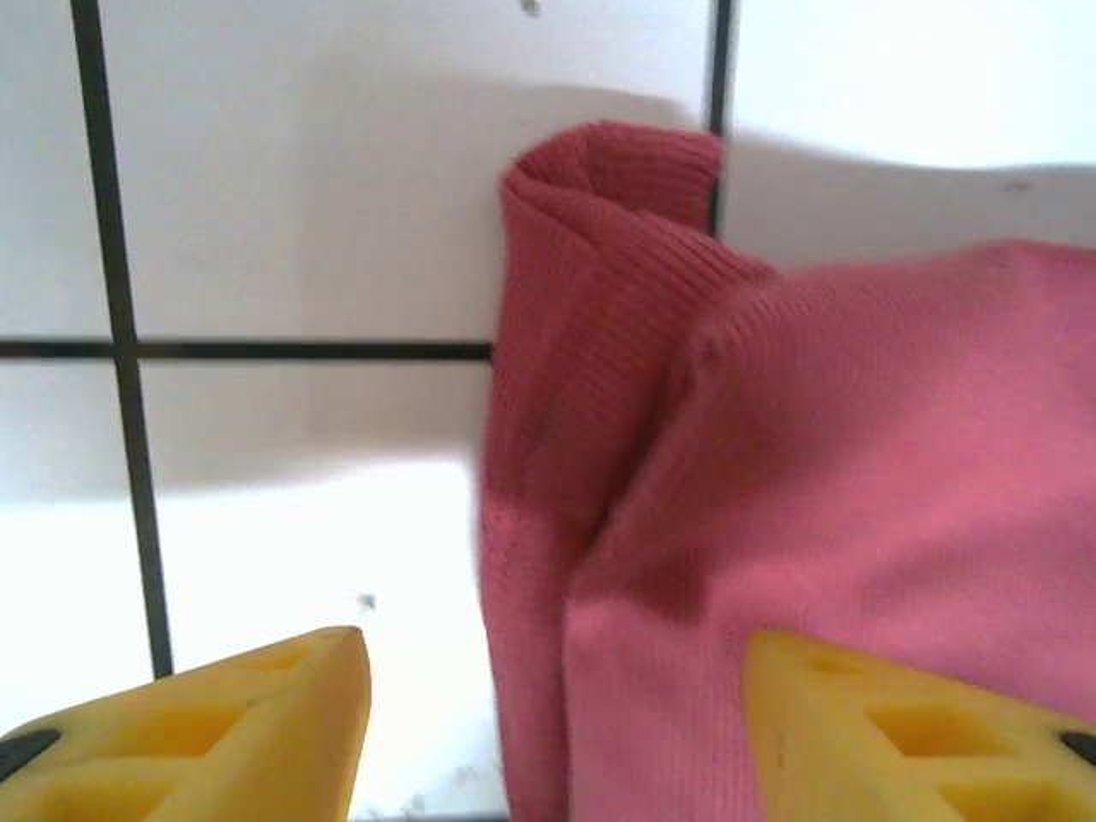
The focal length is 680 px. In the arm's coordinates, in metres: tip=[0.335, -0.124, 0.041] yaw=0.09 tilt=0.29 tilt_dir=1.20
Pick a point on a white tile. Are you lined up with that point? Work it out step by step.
White tile: pixel (317, 483)
Spot straight below the gripper: (533, 573)
Offset right in the image ≈ -0.039 m
Offset up in the image ≈ 0.016 m
Image right, in the arm's axes = (cos(yaw), sin(yaw)) = (cos(0.09), sin(0.09)) = (0.996, 0.090)
Image up, in the arm's axes = (-sin(yaw), cos(yaw)) = (-0.090, 0.996)
Move = offset right × image right + offset up × image up = -0.039 × (0.996, 0.090) + 0.016 × (-0.090, 0.996) = (-0.040, 0.012) m
Target = tip + move = (0.335, -0.124) + (-0.040, 0.012) = (0.295, -0.112) m
Distance to move = √((-0.040)² + 0.012²) = 0.042 m
Lined up (within 0.02 m)? 0.042 ≥ 0.02, so no
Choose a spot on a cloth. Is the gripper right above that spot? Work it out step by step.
Cloth: pixel (831, 452)
Spot straight below the gripper: (533, 573)
Offset right in the image ≈ 0.047 m
Offset up in the image ≈ 0.024 m
Image right, in the arm's axes = (cos(yaw), sin(yaw)) = (cos(0.09), sin(0.09)) = (0.996, 0.090)
Image up, in the arm's axes = (-sin(yaw), cos(yaw)) = (-0.090, 0.996)
Move = offset right × image right + offset up × image up = 0.047 × (0.996, 0.090) + 0.024 × (-0.090, 0.996) = (0.045, 0.028) m
Target = tip + move = (0.335, -0.124) + (0.045, 0.028) = (0.380, -0.096) m
Distance to move = √(0.045² + 0.028²) = 0.053 m
Lined up (within 0.02 m)? 0.053 ≥ 0.02, so no
